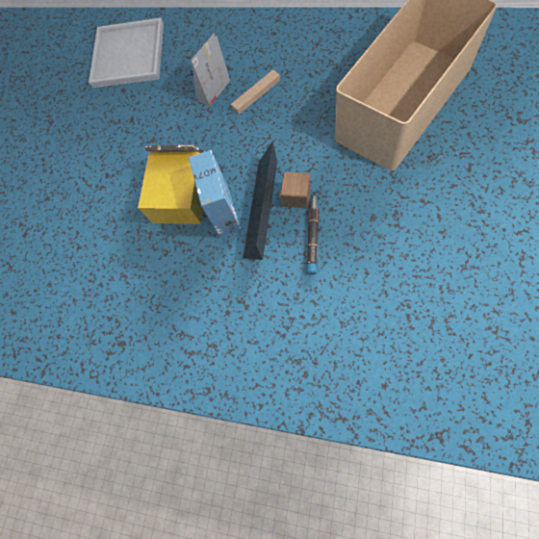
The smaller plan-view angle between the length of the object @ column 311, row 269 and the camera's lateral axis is 86°.
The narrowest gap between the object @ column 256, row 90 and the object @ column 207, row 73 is 1.4 in.
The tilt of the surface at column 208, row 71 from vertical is 0°.
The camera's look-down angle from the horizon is 70°.
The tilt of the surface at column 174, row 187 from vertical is 90°.
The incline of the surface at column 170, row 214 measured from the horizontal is 90°.
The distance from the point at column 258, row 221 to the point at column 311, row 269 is 3.6 in.
